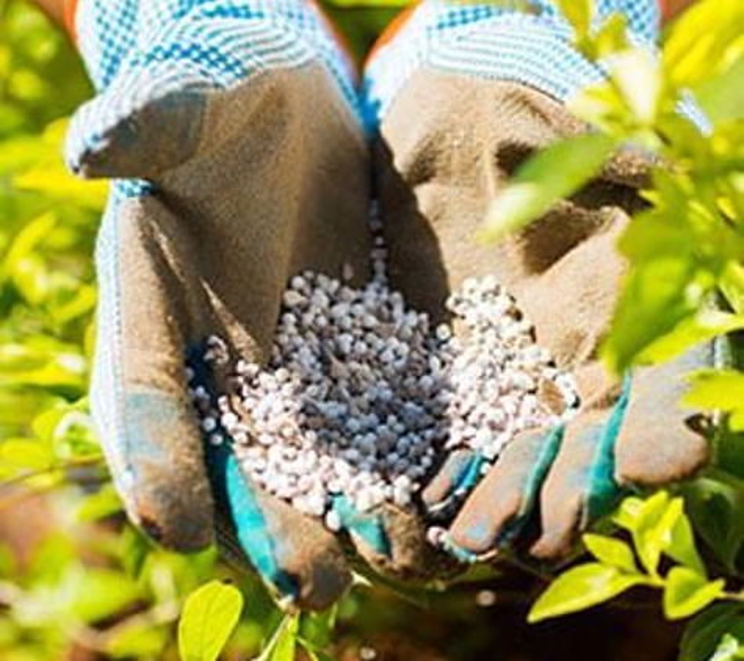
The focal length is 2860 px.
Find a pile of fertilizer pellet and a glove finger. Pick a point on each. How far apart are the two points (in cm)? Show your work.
Pile of fertilizer pellet: pixel (379, 392), depth ≈ 88.7 cm
Glove finger: pixel (148, 386), depth ≈ 80.9 cm
Offset across the image ≈ 6.6 cm
Depth offset = 88.7 − 80.9 = 7.8 cm
Distance = √(offset across the image² + depth offset²) = √(6.6² + 7.8²) = 10.2 cm
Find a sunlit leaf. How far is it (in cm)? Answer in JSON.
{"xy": [581, 591], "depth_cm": 78.6}
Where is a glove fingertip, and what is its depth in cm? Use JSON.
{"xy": [133, 135], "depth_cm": 80.0}
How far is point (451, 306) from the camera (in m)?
0.923
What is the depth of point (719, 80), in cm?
70.1
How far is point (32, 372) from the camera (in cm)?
103.1
